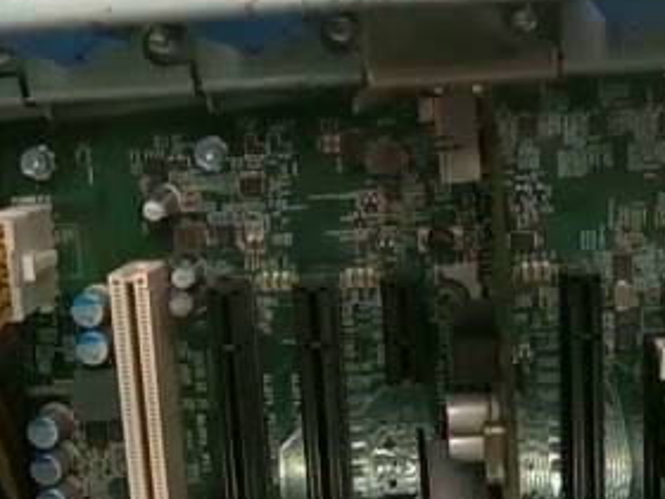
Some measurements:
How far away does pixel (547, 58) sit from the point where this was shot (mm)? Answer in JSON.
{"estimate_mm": 103}
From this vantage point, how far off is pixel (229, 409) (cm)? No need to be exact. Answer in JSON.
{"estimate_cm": 23}
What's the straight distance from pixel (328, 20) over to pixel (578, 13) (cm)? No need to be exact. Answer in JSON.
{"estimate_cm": 3}
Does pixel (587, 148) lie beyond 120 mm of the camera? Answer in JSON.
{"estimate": true}
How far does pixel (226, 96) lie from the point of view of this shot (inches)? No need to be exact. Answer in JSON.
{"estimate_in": 5}
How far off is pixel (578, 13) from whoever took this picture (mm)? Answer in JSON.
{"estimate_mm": 99}
